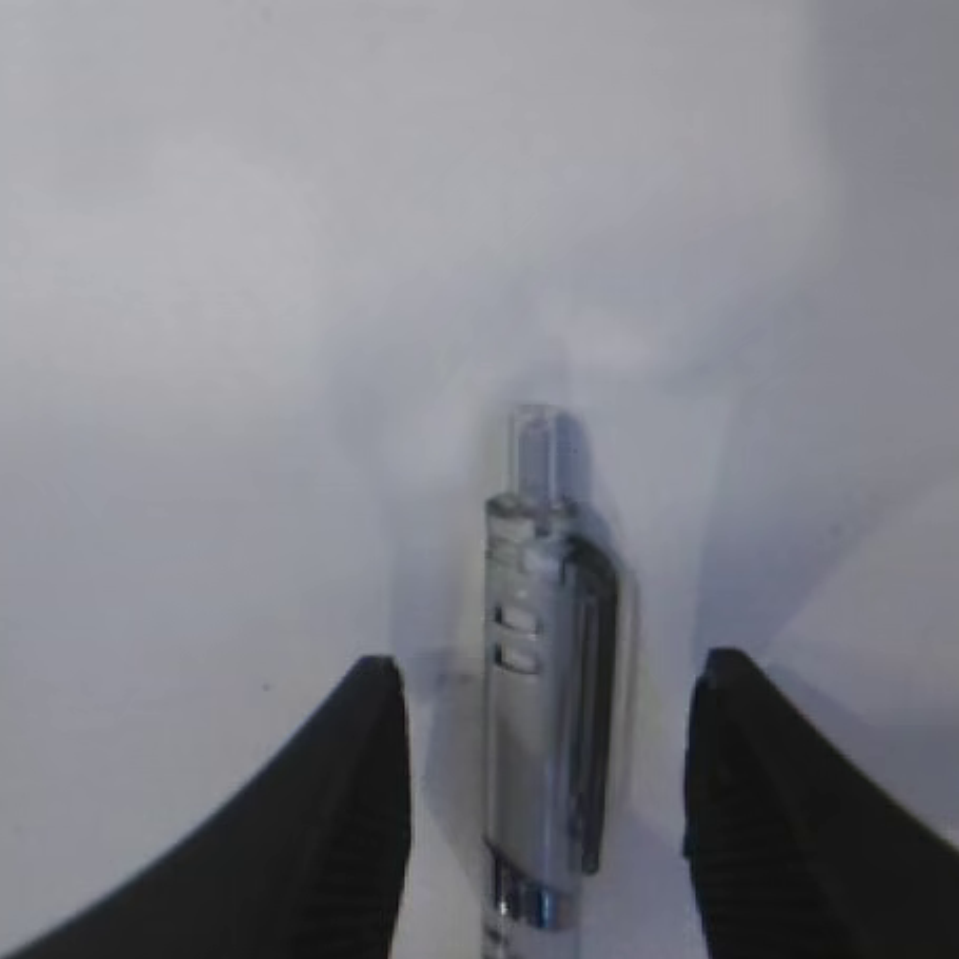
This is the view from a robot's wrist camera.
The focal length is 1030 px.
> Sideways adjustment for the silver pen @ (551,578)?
Right 0.1cm.
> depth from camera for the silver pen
11.9cm.
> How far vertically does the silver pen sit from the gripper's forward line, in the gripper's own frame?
Up 1.2cm.
